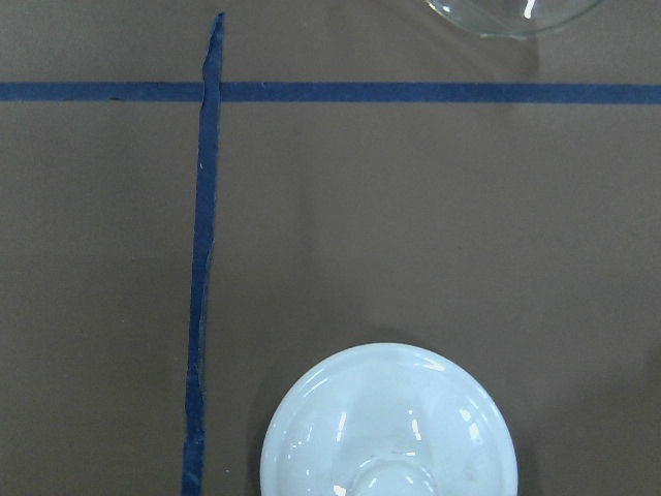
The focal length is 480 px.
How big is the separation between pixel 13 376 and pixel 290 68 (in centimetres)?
19.8

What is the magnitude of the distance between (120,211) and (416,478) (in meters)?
0.182

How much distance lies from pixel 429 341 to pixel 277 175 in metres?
0.106

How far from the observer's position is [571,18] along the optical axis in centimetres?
23.3

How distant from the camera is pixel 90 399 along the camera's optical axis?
223 mm

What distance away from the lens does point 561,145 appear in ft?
0.744

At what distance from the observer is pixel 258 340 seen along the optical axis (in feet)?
0.730

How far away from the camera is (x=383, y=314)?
0.222m

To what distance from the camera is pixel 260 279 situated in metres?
0.225

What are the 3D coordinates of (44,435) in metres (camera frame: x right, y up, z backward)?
(-0.133, -0.086, -0.222)

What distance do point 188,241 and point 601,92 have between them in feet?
0.689

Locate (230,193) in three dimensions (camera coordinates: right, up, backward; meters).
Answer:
(-0.048, 0.027, -0.230)

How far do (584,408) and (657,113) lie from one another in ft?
0.470

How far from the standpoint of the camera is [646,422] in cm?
21.3

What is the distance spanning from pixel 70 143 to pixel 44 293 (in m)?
0.074

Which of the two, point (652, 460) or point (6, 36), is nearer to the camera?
point (652, 460)

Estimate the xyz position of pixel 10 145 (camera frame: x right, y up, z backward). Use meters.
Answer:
(-0.158, 0.052, -0.236)

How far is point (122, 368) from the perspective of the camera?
0.223m

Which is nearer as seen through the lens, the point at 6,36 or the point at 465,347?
the point at 465,347

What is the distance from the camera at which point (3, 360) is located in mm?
226
